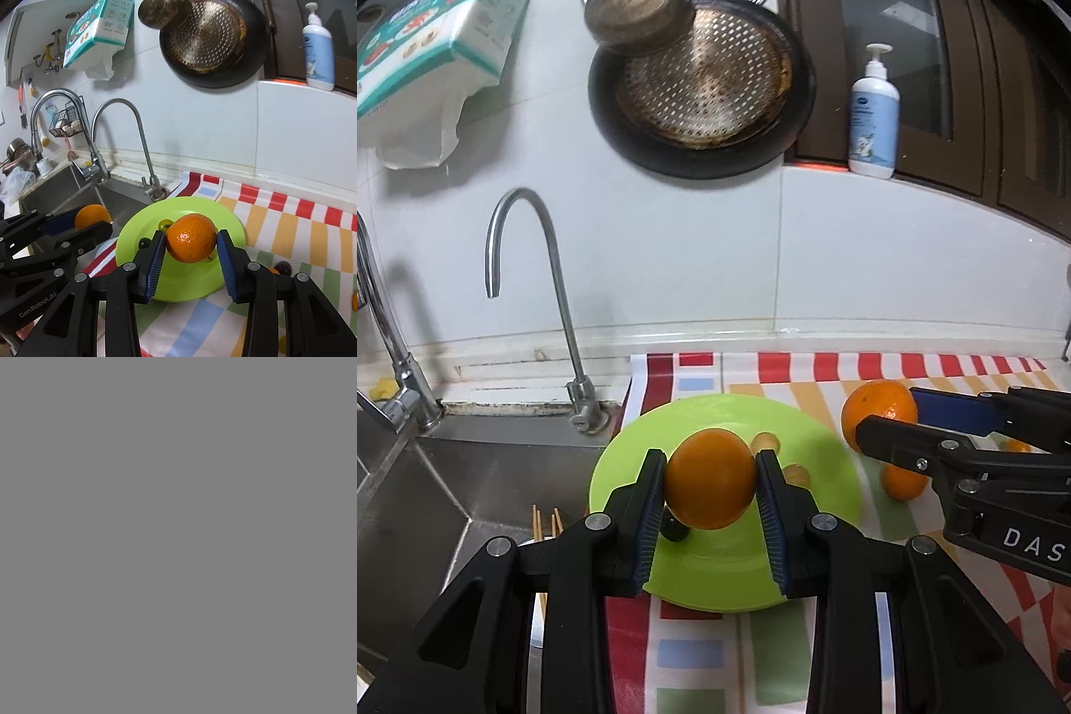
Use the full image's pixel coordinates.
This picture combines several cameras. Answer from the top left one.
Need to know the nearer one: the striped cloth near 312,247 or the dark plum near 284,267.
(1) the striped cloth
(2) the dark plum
(2) the dark plum
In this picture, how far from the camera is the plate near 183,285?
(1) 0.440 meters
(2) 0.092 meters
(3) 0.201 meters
(3) 0.201 meters
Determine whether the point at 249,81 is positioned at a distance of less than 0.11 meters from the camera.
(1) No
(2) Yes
(1) No
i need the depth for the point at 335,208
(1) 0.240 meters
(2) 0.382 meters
(1) 0.240 meters
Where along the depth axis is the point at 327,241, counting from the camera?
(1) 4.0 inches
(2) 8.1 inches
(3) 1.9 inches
(2) 8.1 inches
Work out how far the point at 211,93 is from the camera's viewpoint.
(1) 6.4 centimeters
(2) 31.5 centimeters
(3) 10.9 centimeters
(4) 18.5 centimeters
(2) 31.5 centimeters
